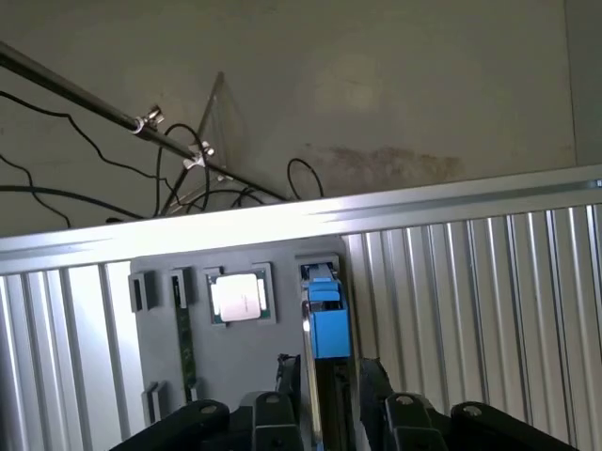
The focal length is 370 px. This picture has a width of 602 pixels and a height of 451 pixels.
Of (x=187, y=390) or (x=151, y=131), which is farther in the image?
(x=151, y=131)

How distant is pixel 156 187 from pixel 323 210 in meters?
0.996

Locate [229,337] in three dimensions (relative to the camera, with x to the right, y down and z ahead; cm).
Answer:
(-6.8, 10.4, 35.7)

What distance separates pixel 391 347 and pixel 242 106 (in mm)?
1029

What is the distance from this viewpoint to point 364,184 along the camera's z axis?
1.205 meters

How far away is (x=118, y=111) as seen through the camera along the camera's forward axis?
0.477 meters

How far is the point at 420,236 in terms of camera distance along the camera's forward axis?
36.0cm

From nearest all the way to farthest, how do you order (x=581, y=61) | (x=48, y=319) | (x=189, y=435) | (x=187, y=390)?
(x=189, y=435) → (x=187, y=390) → (x=48, y=319) → (x=581, y=61)

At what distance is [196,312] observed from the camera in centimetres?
35.6

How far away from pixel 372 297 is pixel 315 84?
3.297ft

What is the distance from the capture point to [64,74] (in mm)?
1226

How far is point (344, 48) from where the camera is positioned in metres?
1.208

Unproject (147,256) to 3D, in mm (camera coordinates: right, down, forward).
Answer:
(-148, 25, 358)

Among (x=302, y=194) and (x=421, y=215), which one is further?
(x=302, y=194)

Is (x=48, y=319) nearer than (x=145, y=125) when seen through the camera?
Yes

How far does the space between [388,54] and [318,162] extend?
0.425 m

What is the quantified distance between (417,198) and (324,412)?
22.4 cm

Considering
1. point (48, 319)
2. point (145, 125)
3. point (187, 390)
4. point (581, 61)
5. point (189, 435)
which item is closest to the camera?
point (189, 435)

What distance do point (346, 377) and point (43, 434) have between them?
34.8 cm

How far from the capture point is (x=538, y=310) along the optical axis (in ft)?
1.182

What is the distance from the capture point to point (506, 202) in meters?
0.357

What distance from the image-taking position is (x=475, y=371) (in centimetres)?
36.3

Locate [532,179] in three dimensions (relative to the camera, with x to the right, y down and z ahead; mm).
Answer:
(226, -48, 356)
